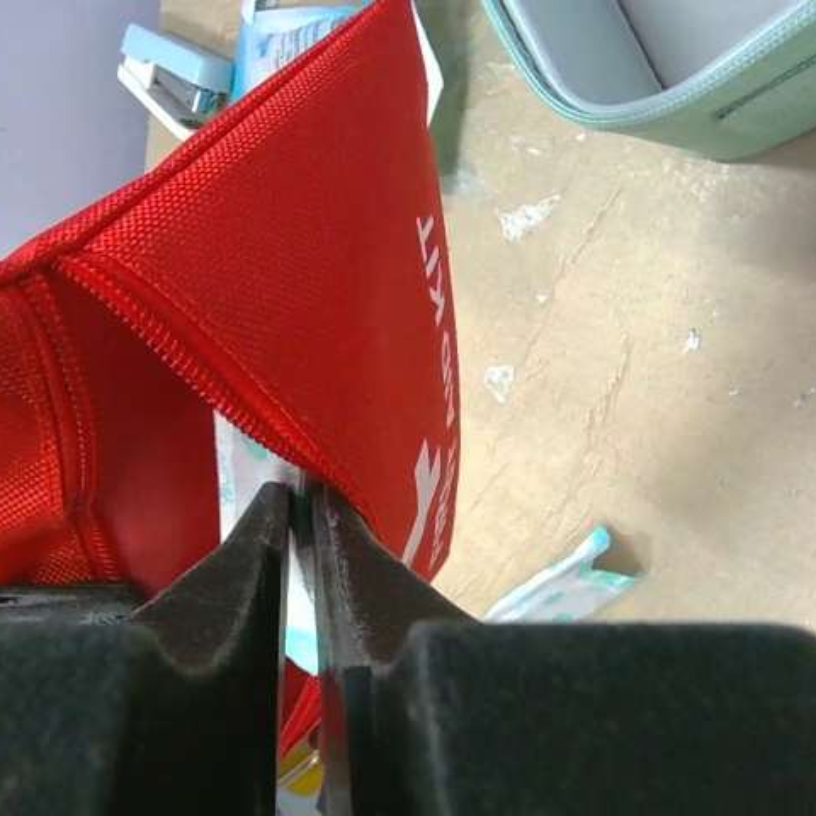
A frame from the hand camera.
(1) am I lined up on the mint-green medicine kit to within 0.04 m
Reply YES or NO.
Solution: NO
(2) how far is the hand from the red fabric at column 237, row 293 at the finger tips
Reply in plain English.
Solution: 0.049 m from the fingertips.
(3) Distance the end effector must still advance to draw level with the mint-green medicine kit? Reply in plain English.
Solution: Looks like 0.092 m.
